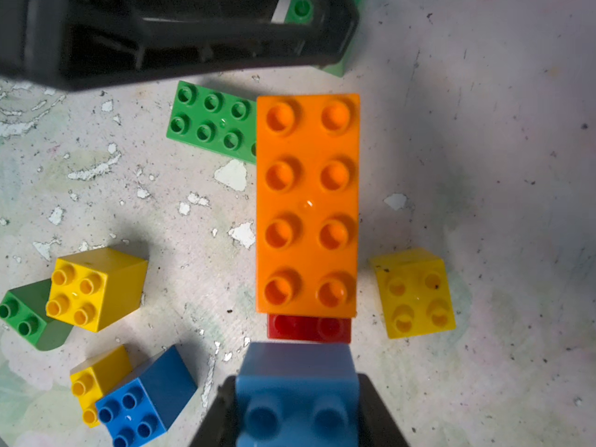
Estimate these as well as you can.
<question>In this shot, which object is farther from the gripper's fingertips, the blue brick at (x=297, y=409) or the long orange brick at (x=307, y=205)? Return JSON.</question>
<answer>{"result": "long orange brick"}</answer>
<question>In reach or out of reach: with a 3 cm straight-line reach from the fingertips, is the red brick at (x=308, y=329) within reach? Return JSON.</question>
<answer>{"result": true}</answer>
